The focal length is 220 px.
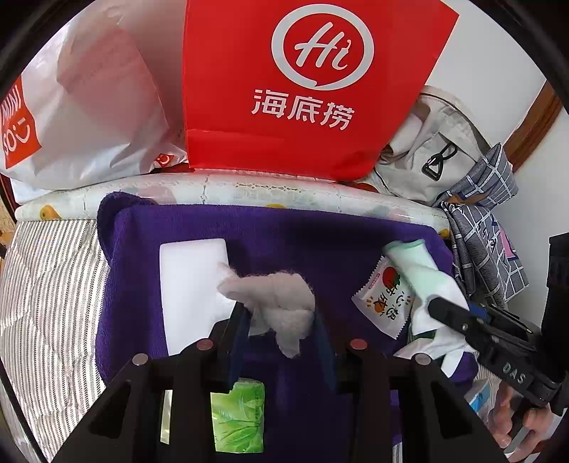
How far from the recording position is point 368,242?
207 millimetres

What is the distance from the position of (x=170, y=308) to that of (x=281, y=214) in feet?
0.365

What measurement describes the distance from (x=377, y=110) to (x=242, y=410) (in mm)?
272

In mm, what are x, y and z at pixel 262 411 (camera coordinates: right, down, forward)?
(-12, 105, 111)

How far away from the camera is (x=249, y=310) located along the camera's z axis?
11.4cm

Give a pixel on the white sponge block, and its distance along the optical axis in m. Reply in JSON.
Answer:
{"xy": [192, 281], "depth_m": 0.134}

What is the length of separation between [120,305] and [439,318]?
23.9 centimetres

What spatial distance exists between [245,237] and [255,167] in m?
0.096

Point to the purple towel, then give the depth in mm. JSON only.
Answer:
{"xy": [302, 232], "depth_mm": 188}

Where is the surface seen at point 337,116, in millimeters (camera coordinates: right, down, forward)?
(54, -126, 179)

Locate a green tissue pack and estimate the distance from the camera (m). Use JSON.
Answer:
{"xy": [238, 417], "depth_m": 0.102}

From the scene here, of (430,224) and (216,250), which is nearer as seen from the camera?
(216,250)

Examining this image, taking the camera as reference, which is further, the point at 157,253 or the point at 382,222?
the point at 382,222

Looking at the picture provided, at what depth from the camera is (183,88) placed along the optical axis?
140mm

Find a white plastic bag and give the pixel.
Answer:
(82, 103)

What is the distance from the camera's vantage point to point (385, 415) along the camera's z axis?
0.138ft

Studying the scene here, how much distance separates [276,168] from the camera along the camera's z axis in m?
0.232

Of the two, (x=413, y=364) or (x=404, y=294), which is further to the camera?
(x=404, y=294)

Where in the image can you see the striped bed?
[46,285]

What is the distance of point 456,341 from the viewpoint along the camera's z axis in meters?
0.136

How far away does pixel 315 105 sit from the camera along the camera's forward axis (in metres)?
0.168

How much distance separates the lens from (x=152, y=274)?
144 mm

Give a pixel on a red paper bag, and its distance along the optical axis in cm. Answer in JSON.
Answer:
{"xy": [302, 82], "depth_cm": 14.6}
